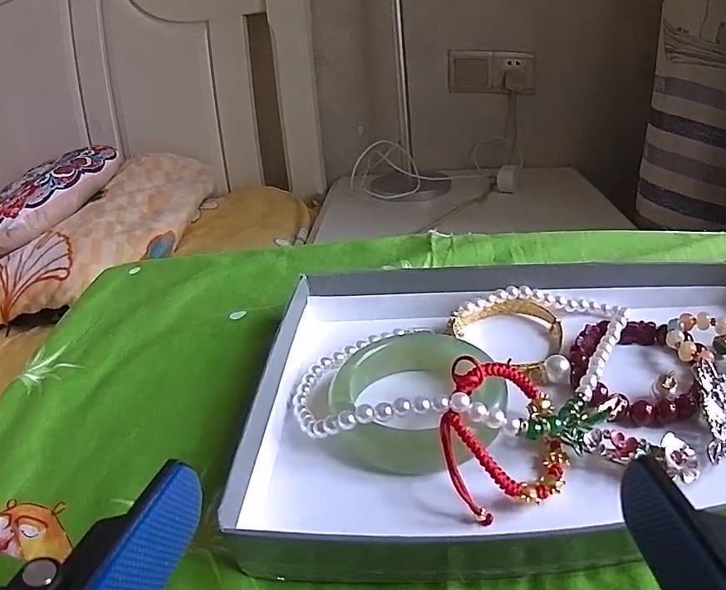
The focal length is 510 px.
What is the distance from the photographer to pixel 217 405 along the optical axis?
0.803ft

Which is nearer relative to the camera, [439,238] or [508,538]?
[508,538]

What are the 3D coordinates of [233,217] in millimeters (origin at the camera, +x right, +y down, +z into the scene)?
(-234, -140, 893)

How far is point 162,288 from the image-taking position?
1.193 feet

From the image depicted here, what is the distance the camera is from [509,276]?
0.922ft

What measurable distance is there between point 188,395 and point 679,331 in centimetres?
25.7

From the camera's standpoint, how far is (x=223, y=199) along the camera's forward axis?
0.961m

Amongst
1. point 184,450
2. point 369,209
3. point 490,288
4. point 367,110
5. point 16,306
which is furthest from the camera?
point 367,110

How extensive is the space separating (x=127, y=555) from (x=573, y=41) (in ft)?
3.544

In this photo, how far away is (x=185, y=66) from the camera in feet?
3.000

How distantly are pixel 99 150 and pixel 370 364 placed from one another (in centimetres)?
86.9

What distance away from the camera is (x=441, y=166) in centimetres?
102.6

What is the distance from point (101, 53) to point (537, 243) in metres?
0.997

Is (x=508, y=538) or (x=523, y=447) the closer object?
(x=508, y=538)

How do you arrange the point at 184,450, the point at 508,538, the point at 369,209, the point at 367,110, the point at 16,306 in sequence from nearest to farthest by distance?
the point at 508,538
the point at 184,450
the point at 16,306
the point at 369,209
the point at 367,110

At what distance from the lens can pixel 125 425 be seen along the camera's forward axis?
0.238m

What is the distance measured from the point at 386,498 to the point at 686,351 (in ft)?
0.537

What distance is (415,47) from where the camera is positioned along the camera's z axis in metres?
0.918

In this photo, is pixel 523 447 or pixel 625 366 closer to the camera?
pixel 523 447

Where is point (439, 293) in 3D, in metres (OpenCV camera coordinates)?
(0.043, -0.001, 0.288)

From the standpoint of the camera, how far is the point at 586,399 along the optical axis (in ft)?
0.655

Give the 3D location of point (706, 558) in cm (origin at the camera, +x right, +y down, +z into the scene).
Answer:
(5.4, 4.2, 6.0)

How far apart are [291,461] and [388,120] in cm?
89.5
